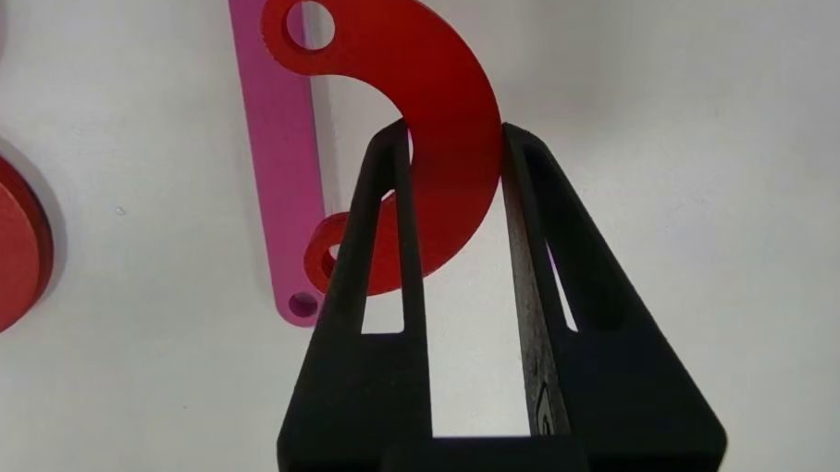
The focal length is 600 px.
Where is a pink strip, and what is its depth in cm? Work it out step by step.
Location: (273, 81)
Edges: (244, 107), (312, 98)
Size in the image = √((312 - 244)² + (107 - 98)²) = 69 px
Actual size ≈ 2.0 cm
Distance = focal length × actual size / size in the image = 600 × 2.0 / 69 = 17.4 cm
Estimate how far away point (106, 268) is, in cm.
19.2
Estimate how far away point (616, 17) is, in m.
0.16
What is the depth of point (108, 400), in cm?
20.9
